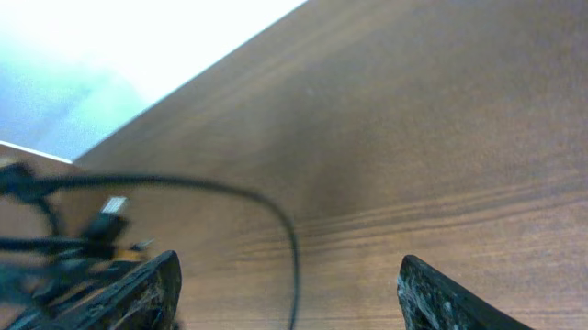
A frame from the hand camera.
### Guess how far the surface at (435,211) is from the lens. I need it in cm. Tell me briefly.
It's roughly 28.4 centimeters from the lens.

### How far is the surface at (435,211) located from the surface at (34,78)? I need it in cm. Tell me briefly.
Around 80.9 centimeters.

### Depth to the surface at (396,142), please. I need it in cm. Tell me briefly.
32.9 centimeters from the camera.

